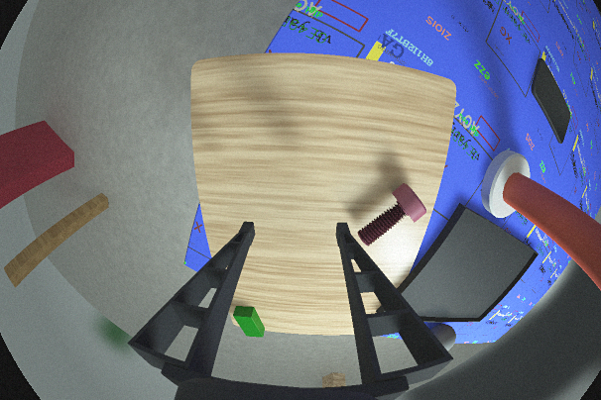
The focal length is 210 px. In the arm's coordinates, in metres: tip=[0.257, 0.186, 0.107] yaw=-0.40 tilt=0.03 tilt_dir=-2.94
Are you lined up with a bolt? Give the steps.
Bolt: at (394, 215)
Going straight down, the gripper lands at: (299, 197)
Error right in the picture ≈ 0.092 m
Error up in the picture ≈ -0.007 m
Picture right, in the arm's axes = (cos(yaw), sin(yaw)) = (cos(-0.40), sin(-0.40)) = (0.921, -0.389)
Picture up, in the arm's axes = (-sin(yaw), cos(yaw)) = (0.389, 0.921)
Move = error right × picture right + error up × picture up = 0.092 × (0.921, -0.389) + (-0.007) × (0.389, 0.921) = (0.082, -0.042) m
Target = tip + move = (0.257, 0.186) + (0.082, -0.042) = (0.339, 0.144) m
Length of the move = √(0.082² + (-0.042)²) = 0.092 m
Lined up (within 0.02 m)? 0.092 ≥ 0.02, so no
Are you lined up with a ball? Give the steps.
Ball: at (444, 335)
Going straight down, the gripper lands at: (299, 197)
Error right in the picture ≈ 0.266 m
Error up in the picture ≈ -0.271 m
Picture right, in the arm's axes = (cos(yaw), sin(yaw)) = (cos(-0.40), sin(-0.40)) = (0.921, -0.389)
Picture up, in the arm's axes = (-sin(yaw), cos(yaw)) = (0.389, 0.921)
Move = error right × picture right + error up × picture up = 0.266 × (0.921, -0.389) + (-0.271) × (0.389, 0.921) = (0.140, -0.353) m
Target = tip + move = (0.257, 0.186) + (0.140, -0.353) = (0.397, -0.167) m
Length of the move = √(0.140² + (-0.353)²) = 0.380 m
Lined up (within 0.02 m)? 0.380 ≥ 0.02, so no
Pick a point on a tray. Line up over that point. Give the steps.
Tray: at (465, 270)
Going straight down, the gripper lands at: (299, 197)
Error right in the picture ≈ 0.258 m
Error up in the picture ≈ -0.127 m
Picture right, in the arm's axes = (cos(yaw), sin(yaw)) = (cos(-0.40), sin(-0.40)) = (0.921, -0.389)
Picture up, in the arm's axes = (-sin(yaw), cos(yaw)) = (0.389, 0.921)
Move = error right × picture right + error up × picture up = 0.258 × (0.921, -0.389) + (-0.127) × (0.389, 0.921) = (0.188, -0.217) m
Target = tip + move = (0.257, 0.186) + (0.188, -0.217) = (0.445, -0.031) m
Length of the move = √(0.188² + (-0.217)²) = 0.287 m
Lined up before moving (within 0.02 m)? 0.287 ≥ 0.02, so no
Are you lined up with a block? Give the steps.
Block: at (249, 321)
Going straight down, the gripper lands at: (299, 197)
Error right in the picture ≈ -0.083 m
Error up in the picture ≈ -0.204 m
Picture right, in the arm's axes = (cos(yaw), sin(yaw)) = (cos(-0.40), sin(-0.40)) = (0.921, -0.389)
Picture up, in the arm's axes = (-sin(yaw), cos(yaw)) = (0.389, 0.921)
Move = error right × picture right + error up × picture up = -0.083 × (0.921, -0.389) + (-0.204) × (0.389, 0.921) = (-0.156, -0.156) m
Target = tip + move = (0.257, 0.186) + (-0.156, -0.156) = (0.101, 0.030) m
Length of the move = √((-0.156)² + (-0.156)²) = 0.221 m
Lined up (within 0.02 m)? 0.221 ≥ 0.02, so no
